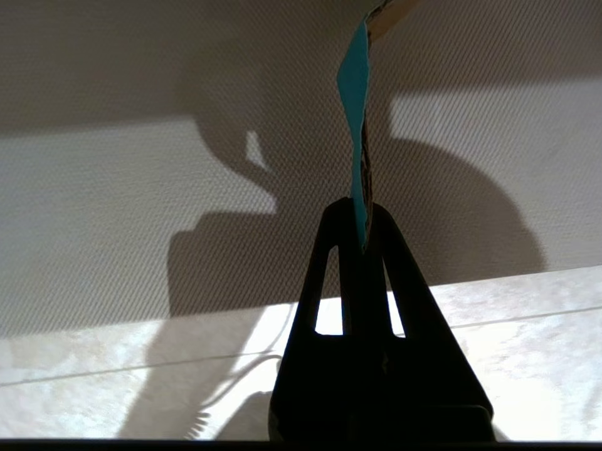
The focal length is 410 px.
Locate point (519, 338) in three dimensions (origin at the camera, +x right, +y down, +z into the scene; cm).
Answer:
(34.4, 17.8, 62.0)

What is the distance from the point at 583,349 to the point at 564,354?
3.4cm

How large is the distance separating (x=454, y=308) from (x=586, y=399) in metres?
0.26

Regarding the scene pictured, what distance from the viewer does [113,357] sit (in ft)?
2.01

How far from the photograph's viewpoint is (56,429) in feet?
2.01

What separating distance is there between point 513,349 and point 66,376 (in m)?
0.68

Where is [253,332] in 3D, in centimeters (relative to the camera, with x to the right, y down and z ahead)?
(-7.1, 16.2, 61.5)

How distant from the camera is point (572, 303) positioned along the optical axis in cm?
62.4

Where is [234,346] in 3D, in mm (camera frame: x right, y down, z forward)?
(-101, 182, 614)

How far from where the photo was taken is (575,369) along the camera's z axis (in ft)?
2.04

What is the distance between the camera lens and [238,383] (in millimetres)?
614

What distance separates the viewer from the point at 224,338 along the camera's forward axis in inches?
24.18

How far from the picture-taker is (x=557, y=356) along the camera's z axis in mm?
621

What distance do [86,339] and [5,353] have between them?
0.12 m

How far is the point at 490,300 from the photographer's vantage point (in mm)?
622

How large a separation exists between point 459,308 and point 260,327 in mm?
310

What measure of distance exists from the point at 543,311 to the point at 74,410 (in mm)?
733

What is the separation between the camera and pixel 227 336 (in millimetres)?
614
